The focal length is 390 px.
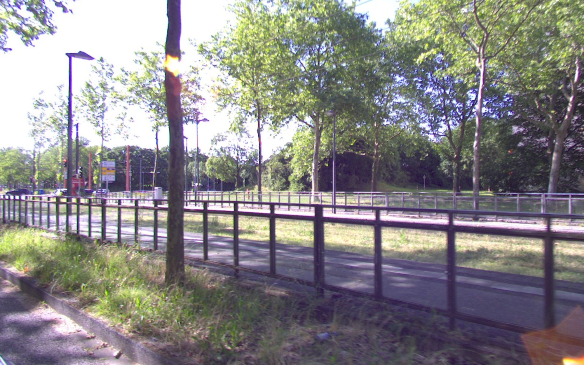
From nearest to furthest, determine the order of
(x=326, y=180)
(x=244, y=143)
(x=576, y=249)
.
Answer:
(x=576, y=249) < (x=326, y=180) < (x=244, y=143)

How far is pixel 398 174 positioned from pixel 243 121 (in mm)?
30527

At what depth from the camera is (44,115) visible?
53.4 metres

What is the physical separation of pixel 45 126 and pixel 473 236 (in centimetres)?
4705

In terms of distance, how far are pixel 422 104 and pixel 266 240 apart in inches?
1239

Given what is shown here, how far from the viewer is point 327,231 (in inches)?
488

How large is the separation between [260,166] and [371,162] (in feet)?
59.4

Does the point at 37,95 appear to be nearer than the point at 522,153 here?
No

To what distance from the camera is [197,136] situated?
26.8 m

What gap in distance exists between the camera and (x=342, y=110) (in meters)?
30.1

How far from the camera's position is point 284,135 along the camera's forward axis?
41.2 m

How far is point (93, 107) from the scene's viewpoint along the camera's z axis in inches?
1451

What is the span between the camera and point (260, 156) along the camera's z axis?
206 ft

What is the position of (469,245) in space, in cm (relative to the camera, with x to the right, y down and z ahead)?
(434, 147, 917)

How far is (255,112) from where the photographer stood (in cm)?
3279

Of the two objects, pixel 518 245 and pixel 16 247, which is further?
pixel 518 245

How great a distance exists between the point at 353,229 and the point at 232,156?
52241mm

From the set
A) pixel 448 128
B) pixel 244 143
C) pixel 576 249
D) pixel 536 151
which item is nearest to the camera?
pixel 576 249

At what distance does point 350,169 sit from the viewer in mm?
49002

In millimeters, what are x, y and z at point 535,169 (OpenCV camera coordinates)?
(19028, -1016, 29084)

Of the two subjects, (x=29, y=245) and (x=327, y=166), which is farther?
(x=327, y=166)

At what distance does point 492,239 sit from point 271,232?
21.3ft

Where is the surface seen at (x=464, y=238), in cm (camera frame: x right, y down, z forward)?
(479, 151, 1044)
